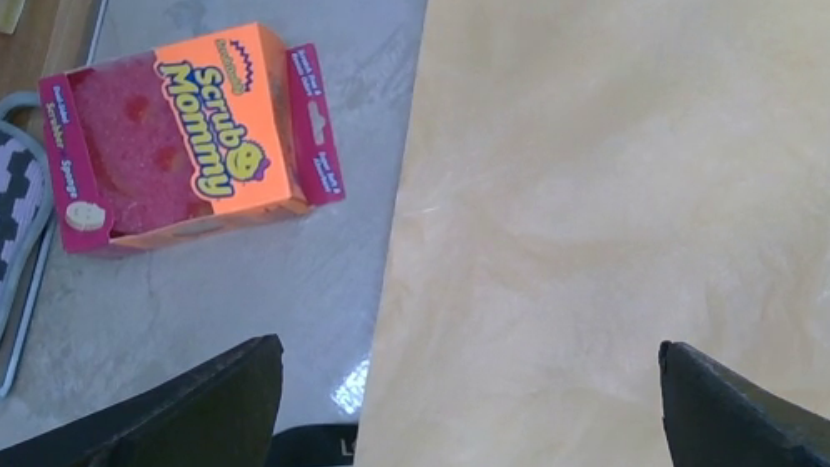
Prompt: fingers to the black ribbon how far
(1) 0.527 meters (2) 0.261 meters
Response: 2

